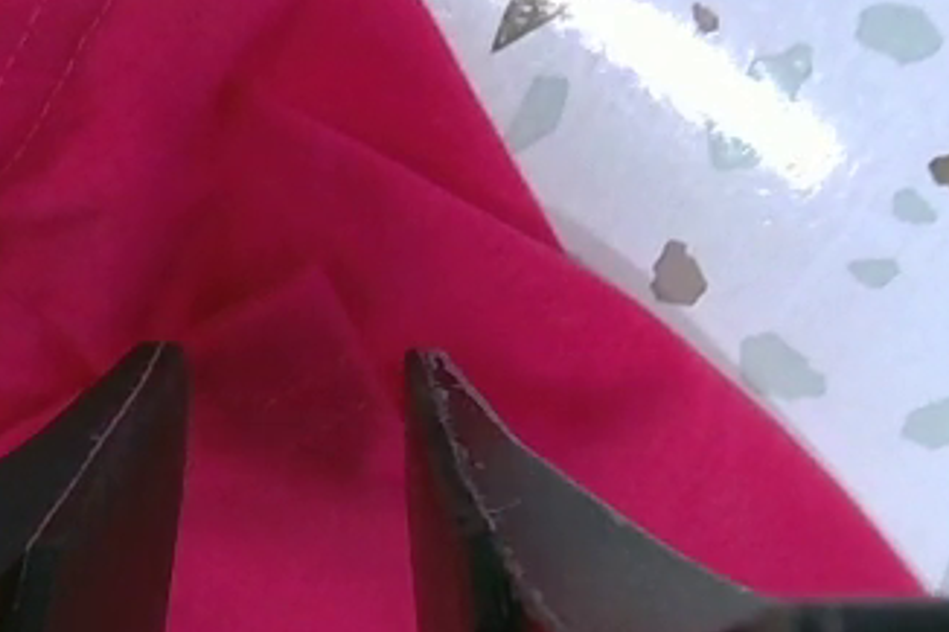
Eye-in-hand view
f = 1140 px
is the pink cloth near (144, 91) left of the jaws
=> yes
